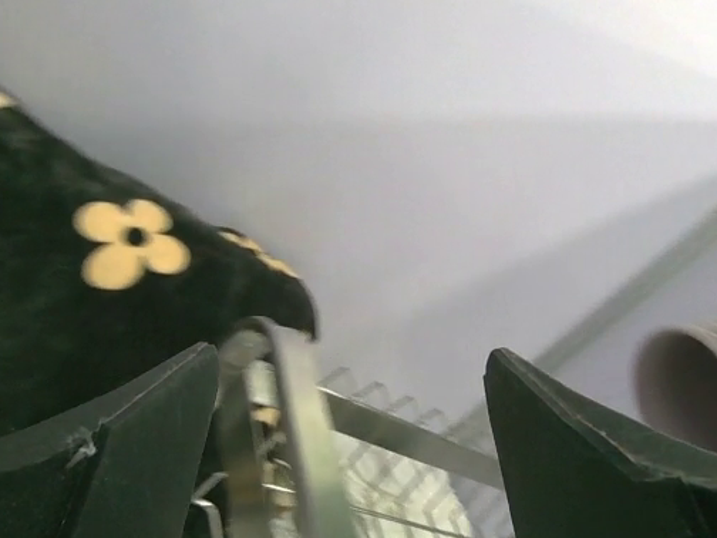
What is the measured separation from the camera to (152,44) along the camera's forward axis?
2.055ft

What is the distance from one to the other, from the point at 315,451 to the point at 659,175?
899 mm

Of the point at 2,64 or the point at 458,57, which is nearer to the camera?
the point at 2,64

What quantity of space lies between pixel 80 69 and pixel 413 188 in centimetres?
45.1

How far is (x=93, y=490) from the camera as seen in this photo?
8.0 centimetres

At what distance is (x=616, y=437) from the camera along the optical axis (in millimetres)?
85

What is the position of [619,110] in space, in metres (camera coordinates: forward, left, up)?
(0.824, -0.388, 0.235)

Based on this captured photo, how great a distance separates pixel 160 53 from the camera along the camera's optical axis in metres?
0.633

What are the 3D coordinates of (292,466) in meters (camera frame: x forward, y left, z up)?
(0.209, 0.025, -0.076)

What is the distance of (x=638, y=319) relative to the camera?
3.364 ft

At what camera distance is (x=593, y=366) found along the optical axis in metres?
1.045

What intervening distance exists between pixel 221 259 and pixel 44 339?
7.68 inches

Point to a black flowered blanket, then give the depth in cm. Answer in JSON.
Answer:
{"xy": [43, 268], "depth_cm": 43.5}

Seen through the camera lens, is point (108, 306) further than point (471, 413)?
No

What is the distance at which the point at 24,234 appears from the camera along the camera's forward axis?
0.436m

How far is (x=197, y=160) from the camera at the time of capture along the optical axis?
0.716 m

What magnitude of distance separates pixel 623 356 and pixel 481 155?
49.1 cm

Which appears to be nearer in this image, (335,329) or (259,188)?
(259,188)
